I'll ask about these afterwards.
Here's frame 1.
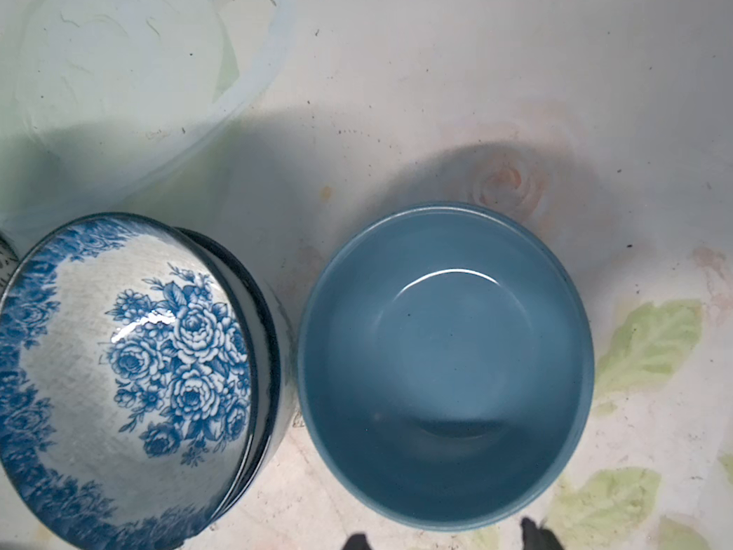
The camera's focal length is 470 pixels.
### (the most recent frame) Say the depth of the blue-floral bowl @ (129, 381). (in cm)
The distance from the camera to the blue-floral bowl @ (129, 381) is 21.5 centimeters.

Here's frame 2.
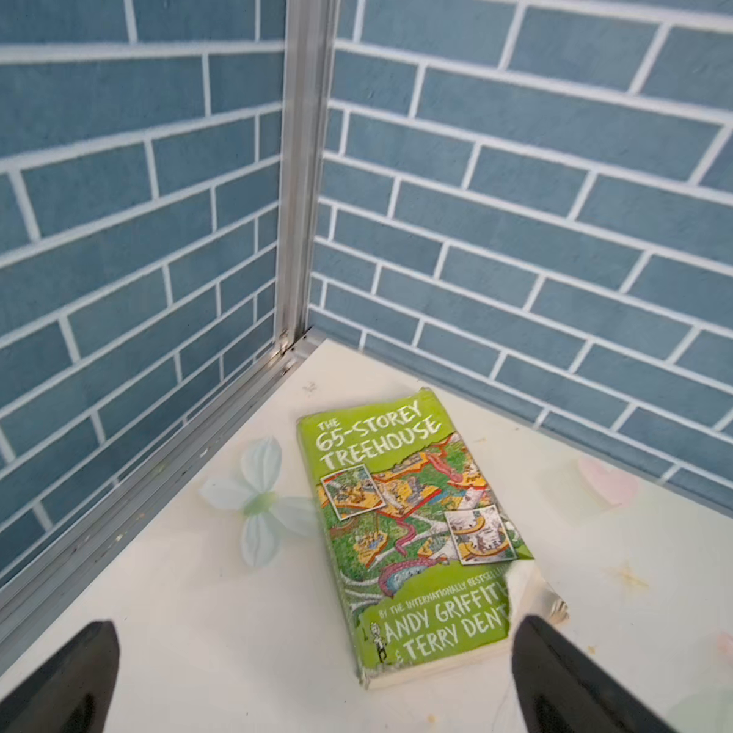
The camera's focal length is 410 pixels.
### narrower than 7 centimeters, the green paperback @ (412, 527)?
No.

